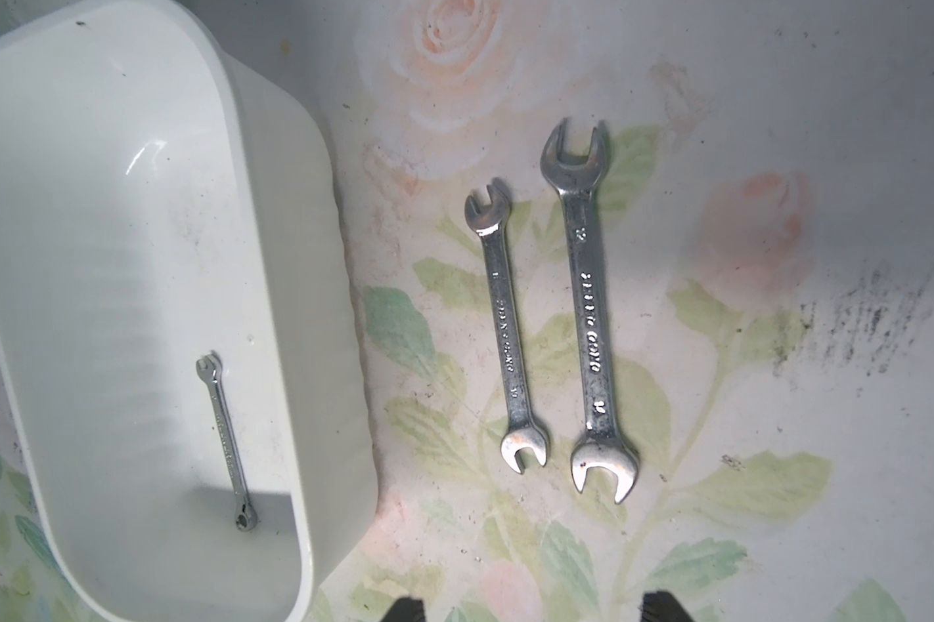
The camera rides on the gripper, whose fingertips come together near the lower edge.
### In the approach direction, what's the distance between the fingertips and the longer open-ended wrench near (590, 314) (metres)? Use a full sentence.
Looking down the gripper's axis, the fingertips are behind the longer open-ended wrench near (590, 314) by 0.115 metres.

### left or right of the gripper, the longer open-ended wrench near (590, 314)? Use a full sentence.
The side of the gripper that the longer open-ended wrench near (590, 314) is on is the right.

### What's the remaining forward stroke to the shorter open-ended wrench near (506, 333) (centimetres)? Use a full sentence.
Along the tool axis, the shorter open-ended wrench near (506, 333) sits beyond the tool tip by 12.3 centimetres.

